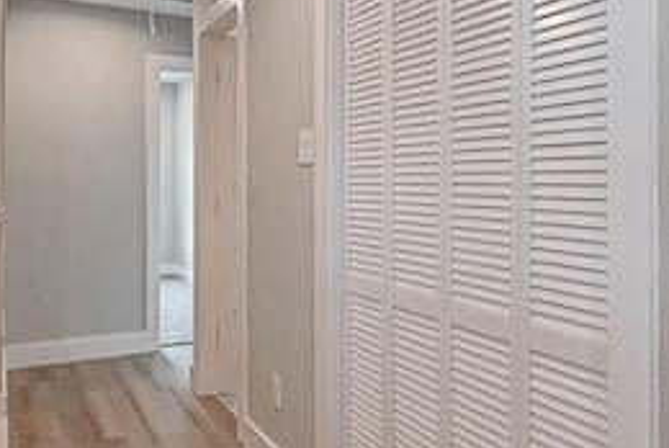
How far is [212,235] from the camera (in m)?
4.26

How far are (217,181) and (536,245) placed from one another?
2917mm

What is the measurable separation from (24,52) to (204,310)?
2159 mm

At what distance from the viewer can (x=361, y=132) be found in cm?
233

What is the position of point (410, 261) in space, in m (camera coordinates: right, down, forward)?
(0.24, 0.11, 2.09)

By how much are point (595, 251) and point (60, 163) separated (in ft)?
14.2

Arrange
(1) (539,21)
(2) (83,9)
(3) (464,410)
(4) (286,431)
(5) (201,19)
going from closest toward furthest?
(1) (539,21)
(3) (464,410)
(4) (286,431)
(5) (201,19)
(2) (83,9)

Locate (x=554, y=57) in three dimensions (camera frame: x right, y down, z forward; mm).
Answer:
(478, -359, 1452)

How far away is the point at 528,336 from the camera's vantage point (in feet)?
5.19

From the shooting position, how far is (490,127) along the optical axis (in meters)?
1.69

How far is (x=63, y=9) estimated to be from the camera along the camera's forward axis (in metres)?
4.90

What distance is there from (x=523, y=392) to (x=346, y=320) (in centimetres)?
95

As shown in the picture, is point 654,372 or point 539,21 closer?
point 654,372

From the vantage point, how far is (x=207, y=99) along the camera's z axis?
407cm

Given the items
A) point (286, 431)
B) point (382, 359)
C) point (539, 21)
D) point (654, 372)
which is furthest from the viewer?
point (286, 431)

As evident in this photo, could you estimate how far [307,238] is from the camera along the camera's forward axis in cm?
264

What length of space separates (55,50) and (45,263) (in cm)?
145

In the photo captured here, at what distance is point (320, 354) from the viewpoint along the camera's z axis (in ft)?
8.30

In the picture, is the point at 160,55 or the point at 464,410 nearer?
the point at 464,410

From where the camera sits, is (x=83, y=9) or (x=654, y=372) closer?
(x=654, y=372)

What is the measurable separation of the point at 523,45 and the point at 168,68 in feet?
13.5

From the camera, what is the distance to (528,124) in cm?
154

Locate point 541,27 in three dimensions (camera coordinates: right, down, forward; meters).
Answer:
(0.46, -0.44, 1.49)
